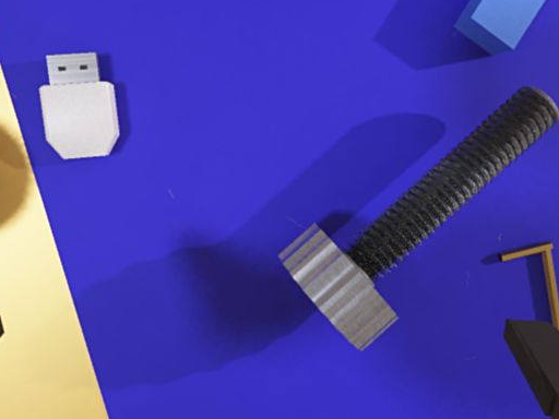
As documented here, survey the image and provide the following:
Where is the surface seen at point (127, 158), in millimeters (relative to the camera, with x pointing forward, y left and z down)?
(175, 48, -16)

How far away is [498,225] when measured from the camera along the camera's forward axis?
0.190 metres

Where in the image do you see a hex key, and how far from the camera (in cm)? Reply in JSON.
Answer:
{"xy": [548, 274], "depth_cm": 19.1}

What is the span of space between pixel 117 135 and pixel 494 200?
5.04 inches

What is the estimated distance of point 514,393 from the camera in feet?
0.651

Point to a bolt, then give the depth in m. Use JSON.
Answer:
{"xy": [412, 218], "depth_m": 0.161}

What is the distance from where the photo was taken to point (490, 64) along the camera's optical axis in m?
0.182

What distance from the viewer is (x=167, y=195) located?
0.177m

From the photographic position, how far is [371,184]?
183 millimetres

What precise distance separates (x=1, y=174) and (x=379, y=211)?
12.1 centimetres

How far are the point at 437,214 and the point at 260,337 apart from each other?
0.238 feet

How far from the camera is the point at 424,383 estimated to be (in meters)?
0.194

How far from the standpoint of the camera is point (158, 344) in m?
0.183

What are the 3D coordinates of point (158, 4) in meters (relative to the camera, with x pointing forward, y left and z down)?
(0.170, 0.037, -0.064)

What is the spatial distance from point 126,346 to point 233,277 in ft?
0.135

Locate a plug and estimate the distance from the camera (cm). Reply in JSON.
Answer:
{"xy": [79, 107], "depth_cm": 16.4}

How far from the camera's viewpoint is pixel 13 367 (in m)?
0.180
